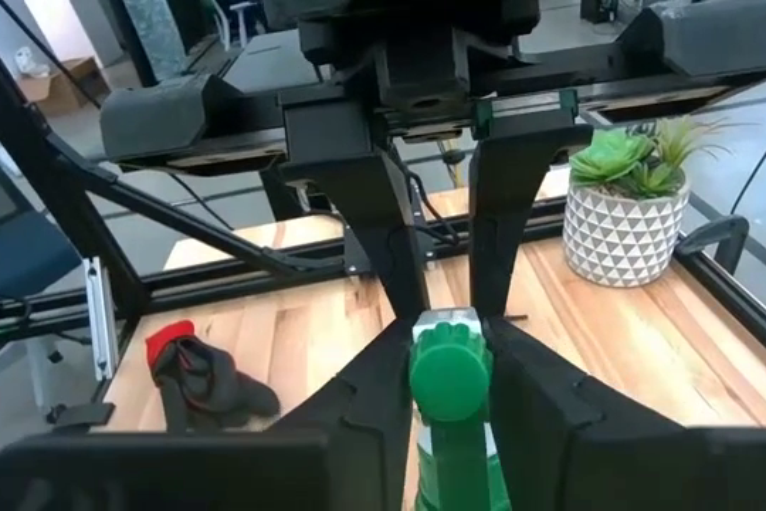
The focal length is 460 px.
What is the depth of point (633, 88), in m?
0.126
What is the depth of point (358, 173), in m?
0.125
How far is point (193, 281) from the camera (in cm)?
66.9
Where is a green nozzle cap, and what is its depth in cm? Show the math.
Position in the image: (453, 356)
Edges: (450, 324), (450, 420)
Span in pixels = 420 - 324 = 96 px
Real span ≈ 1.7 cm
Distance from the camera = focal length · real span / span in pixels = 460 · 1.7 / 96 = 8.1 cm
